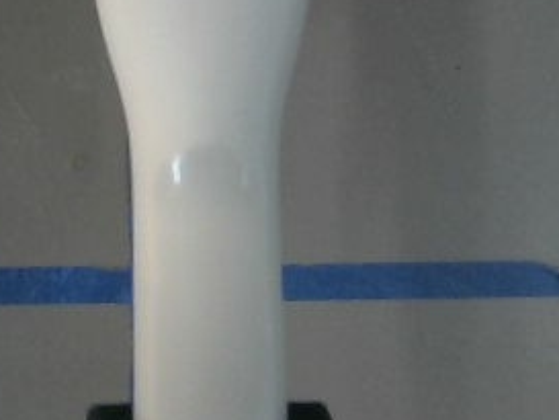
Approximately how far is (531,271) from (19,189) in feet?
0.44

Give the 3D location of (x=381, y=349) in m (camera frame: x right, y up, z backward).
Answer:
(0.026, -0.036, -0.261)

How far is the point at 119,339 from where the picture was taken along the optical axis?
9.76 inches

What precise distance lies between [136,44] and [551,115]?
0.442 feet

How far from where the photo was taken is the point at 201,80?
156mm

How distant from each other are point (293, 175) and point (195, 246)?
94 millimetres

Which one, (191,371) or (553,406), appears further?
(553,406)

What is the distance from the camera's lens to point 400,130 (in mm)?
249

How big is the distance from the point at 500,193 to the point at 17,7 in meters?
0.13

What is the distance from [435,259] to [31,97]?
11.2cm

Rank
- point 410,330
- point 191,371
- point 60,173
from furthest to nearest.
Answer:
1. point 410,330
2. point 60,173
3. point 191,371

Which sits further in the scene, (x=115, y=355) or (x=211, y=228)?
(x=115, y=355)

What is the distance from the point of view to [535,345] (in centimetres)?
26.9

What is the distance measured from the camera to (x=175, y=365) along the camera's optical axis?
155mm

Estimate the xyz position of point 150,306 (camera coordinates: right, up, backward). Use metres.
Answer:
(-0.021, -0.016, -0.158)

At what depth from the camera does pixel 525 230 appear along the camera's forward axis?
0.857ft

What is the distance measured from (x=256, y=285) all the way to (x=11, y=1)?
0.11 metres

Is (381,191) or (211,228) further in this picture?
(381,191)

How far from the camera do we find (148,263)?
6.26 inches

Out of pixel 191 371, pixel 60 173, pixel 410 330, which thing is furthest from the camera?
pixel 410 330

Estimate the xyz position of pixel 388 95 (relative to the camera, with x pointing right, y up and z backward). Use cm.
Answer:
(2.7, 2.9, -24.6)

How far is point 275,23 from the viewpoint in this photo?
0.16 m

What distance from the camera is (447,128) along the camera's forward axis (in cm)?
25.1
